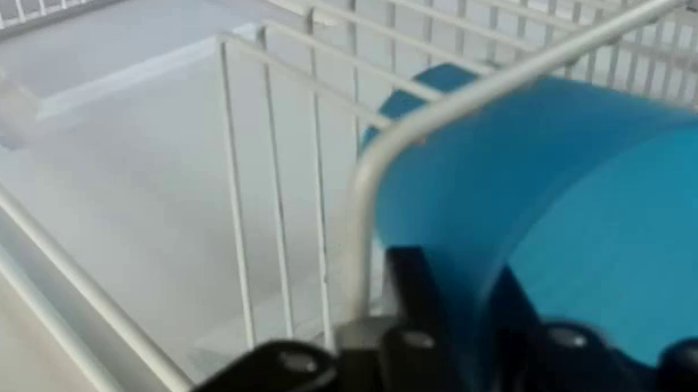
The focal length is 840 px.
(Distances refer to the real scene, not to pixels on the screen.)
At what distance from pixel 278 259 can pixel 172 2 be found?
0.866 feet

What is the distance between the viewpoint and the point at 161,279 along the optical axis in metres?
0.295

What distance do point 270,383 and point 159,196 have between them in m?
0.236

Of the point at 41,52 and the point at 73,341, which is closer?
the point at 73,341

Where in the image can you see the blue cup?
[621,209]

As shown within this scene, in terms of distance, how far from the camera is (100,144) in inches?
14.74

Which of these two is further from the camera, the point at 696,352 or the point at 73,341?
the point at 73,341

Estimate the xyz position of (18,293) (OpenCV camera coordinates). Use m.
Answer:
(-0.115, 0.034, 0.285)

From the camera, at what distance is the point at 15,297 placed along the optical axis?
28.4 centimetres

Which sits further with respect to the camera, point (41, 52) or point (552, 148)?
point (41, 52)

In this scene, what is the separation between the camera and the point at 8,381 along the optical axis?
253mm

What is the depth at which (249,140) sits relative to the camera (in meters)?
0.370

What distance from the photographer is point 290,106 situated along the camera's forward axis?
392 millimetres

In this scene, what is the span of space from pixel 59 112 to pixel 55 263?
13.1 cm

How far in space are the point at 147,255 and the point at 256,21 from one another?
21.1cm

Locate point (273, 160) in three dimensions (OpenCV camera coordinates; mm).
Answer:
(-32, -15, 348)

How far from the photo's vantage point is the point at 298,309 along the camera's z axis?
28.0 cm

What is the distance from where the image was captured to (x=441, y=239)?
15.5 cm
